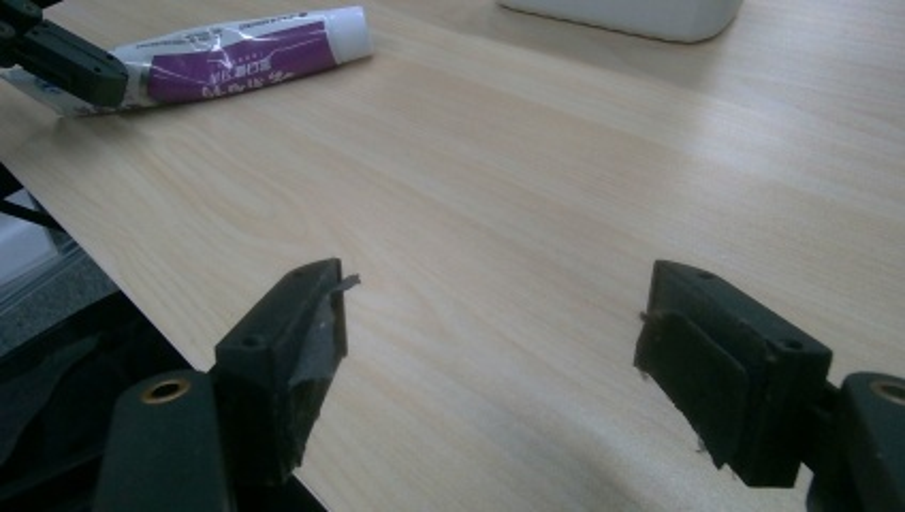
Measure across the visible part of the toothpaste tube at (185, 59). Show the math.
True size ≈ 3.5 cm
Endpoints: (180, 33), (193, 98)
Size in the image = √((193 − 180)² + (98 − 33)²) = 66 px
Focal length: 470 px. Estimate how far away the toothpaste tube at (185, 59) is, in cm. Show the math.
Depth = focal length × true size / size in the image = 470 × 3.5 / 66 = 24.9 cm
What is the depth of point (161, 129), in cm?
26.2
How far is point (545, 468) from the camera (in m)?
0.131
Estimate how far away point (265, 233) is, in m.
0.201
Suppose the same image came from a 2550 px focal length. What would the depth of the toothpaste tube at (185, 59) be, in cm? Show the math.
Depth = focal length × true size / size in the image = 2550 × 3.5 / 66 = 135.2 cm
